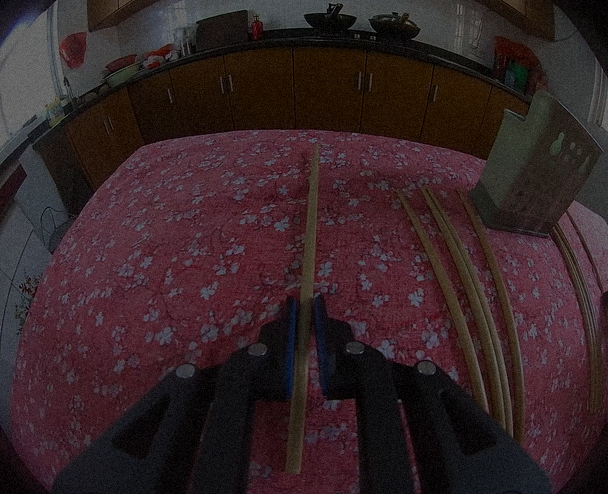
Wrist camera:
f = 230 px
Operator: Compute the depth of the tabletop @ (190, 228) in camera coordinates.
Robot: About 16.6 cm.
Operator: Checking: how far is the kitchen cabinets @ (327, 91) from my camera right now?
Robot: About 103.5 cm.
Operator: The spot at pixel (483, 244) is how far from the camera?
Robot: About 15.2 cm.
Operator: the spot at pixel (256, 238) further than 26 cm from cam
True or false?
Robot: False.
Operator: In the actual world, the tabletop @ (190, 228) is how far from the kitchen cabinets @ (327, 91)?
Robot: About 121.1 cm.
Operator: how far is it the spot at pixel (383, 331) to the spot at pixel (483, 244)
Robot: About 12.2 cm.
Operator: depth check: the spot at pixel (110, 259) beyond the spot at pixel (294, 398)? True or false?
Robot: True.
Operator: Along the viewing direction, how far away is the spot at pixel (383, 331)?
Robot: About 11.7 cm.
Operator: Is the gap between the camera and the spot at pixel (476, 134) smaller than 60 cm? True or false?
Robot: False.
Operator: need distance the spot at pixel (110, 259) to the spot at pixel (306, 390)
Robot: About 18.0 cm.
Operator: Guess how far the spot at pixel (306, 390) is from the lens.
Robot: About 9.8 cm.
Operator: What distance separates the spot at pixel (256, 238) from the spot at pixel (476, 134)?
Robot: About 158.6 cm.
